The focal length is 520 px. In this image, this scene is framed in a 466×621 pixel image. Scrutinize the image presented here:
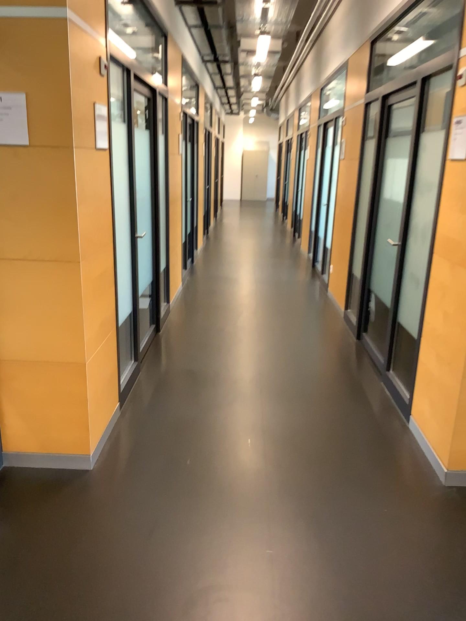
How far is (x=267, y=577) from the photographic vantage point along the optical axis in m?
1.99

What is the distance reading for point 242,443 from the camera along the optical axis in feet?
9.62

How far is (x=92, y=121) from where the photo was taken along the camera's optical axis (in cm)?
243

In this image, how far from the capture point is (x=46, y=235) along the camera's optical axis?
2.33 meters

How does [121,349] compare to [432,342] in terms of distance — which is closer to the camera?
[432,342]

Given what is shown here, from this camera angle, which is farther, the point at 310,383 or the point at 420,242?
the point at 310,383

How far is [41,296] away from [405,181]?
2233 millimetres

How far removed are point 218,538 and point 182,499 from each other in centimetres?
31

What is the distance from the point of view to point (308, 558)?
2096 mm

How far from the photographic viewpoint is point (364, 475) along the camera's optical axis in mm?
2664

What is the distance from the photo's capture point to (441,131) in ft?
9.39

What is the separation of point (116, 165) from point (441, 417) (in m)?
2.41

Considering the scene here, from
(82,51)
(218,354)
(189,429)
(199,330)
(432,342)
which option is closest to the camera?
(82,51)

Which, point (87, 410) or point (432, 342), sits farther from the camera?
point (432, 342)

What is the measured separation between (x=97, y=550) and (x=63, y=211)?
1.44 m

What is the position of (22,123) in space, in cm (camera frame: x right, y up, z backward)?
(-90, 77, -222)

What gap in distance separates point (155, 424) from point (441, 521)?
163cm

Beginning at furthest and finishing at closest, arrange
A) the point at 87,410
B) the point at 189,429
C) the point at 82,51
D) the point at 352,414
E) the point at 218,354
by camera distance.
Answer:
the point at 218,354 > the point at 352,414 > the point at 189,429 > the point at 87,410 > the point at 82,51

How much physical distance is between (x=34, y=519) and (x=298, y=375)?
2125 mm

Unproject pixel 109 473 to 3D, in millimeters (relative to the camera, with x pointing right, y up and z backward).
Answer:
(-621, -856, -2615)

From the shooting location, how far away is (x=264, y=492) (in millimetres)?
2504

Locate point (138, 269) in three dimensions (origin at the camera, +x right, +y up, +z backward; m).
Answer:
(-0.67, 0.25, -3.72)

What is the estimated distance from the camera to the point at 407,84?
11.2 ft
